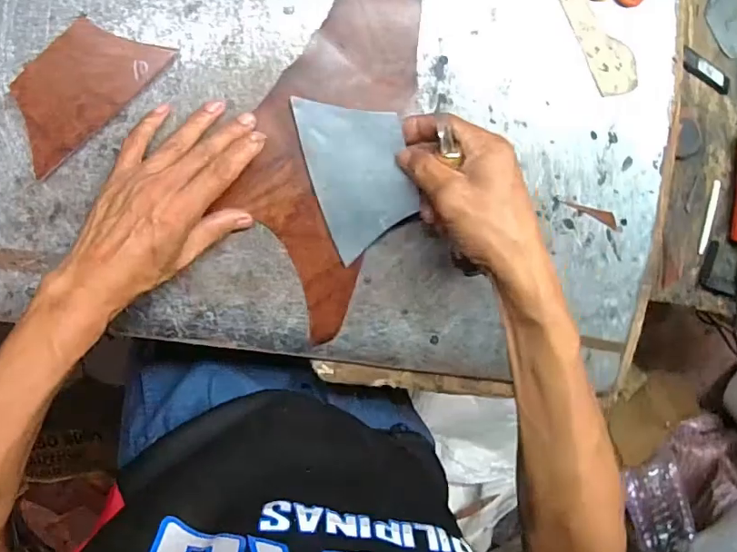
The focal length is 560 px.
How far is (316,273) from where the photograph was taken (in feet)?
1.42

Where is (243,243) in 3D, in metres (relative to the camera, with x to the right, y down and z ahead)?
(-0.094, -0.025, 0.417)

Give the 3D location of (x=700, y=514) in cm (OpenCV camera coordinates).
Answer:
(110.6, 69.1, 144.3)

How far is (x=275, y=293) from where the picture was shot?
1.411 feet

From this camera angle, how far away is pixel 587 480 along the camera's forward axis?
13.54 inches

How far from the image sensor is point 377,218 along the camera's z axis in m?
0.42

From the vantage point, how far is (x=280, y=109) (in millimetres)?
395

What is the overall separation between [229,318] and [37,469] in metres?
0.93

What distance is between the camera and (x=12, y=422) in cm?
28.6

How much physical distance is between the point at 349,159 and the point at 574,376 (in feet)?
0.71

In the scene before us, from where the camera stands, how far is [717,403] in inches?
67.12

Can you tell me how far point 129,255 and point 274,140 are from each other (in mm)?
136

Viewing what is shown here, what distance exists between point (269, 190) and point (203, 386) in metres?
0.21

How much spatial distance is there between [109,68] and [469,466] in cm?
83.3

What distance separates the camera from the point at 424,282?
0.45 m

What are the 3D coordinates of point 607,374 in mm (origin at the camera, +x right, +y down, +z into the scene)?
(235, 86, 502)

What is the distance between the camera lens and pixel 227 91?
384 millimetres

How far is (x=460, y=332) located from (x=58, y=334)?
313 mm
